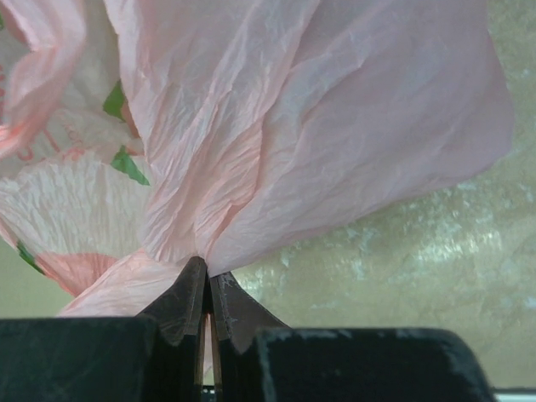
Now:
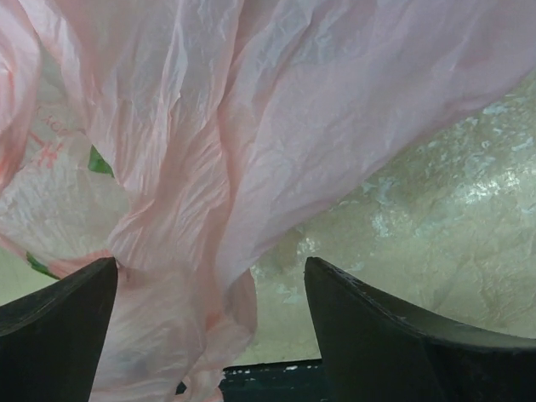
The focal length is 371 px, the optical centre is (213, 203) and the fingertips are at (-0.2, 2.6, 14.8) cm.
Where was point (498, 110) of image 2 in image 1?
[469, 187]
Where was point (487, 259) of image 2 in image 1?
[444, 312]
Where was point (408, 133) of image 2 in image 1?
[400, 191]
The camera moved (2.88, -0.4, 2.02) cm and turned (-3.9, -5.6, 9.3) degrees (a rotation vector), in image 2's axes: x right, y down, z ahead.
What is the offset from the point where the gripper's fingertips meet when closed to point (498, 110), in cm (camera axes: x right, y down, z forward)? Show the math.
Same point in image 1: (469, 187)
Lens distortion: small
Corrected for the turn = (469, 187) rotated by (3.9, 5.6, -9.3) degrees = (520, 111)
Parallax in x = 520 - 498 = 22 px
Pixels from centre = 520 - 213 = 307 px
Depth = (focal length * move right - pixels from centre * move ahead) / parallax = (371 * 2.88 - 307 * 2.02) / 22 = (1068.48 - 620.14) / 22 = 448.34 / 22 = 20.4 cm
Right of the camera: about 15.9 cm
Down from the camera: about -5.2 cm
Offset = (right, down, depth) - fingertips = (15.9, -5.2, 20.4) - (-0.2, 2.6, 14.8) = (16.1, -7.8, 5.6) cm
Between the fingers? no
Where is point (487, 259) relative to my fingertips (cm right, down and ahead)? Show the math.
Same point in image 1: (444, 312)
Lens distortion: small
Corrected for the turn = (444, 312) rotated by (3.9, 5.6, -9.3) degrees = (508, 248)
Parallax in x = 508 - 487 = 21 px
Pixels from centre = 508 - 213 = 295 px
Depth = (focal length * move right - pixels from centre * move ahead) / parallax = (371 * 2.88 - 295 * 2.02) / 21 = (1068.48 - 595.9) / 21 = 472.58 / 21 = 22.5 cm
Right of the camera: about 16.8 cm
Down from the camera: about 3.4 cm
Offset = (right, down, depth) - fingertips = (16.8, 3.4, 22.5) - (-0.2, 2.6, 14.8) = (17.0, 0.8, 7.7) cm
Between the fingers? no
